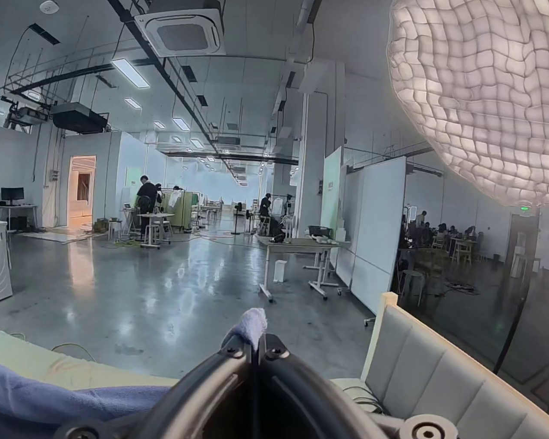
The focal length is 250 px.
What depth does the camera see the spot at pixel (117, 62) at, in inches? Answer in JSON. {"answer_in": 120.4}
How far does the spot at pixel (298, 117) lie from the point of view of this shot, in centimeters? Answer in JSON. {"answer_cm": 678.8}
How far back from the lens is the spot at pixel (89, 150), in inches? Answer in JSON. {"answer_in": 227.4}
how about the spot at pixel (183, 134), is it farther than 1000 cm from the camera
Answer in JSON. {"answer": false}
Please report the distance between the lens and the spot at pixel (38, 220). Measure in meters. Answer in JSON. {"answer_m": 4.800}
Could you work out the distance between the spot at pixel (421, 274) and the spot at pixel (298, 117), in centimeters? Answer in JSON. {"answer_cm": 538.5}
